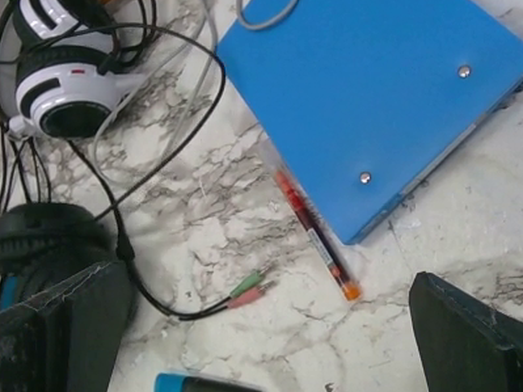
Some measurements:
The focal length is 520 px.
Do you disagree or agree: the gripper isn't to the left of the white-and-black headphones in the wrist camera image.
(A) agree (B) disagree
A
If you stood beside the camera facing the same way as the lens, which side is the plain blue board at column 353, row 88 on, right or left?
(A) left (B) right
B
